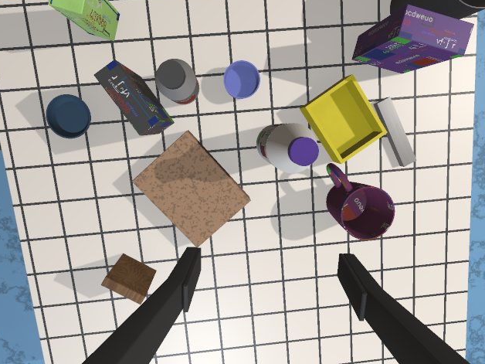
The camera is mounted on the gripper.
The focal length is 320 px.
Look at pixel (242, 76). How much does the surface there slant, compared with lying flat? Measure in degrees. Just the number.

0

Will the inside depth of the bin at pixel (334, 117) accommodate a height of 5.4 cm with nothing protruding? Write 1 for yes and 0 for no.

0

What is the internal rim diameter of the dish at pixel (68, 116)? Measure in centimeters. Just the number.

5.8

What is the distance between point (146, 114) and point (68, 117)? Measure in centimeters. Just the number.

18.4

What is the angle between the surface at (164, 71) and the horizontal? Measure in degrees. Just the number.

0

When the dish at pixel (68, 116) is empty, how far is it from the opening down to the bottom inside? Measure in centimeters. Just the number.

1.2

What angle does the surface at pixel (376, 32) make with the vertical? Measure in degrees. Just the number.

0

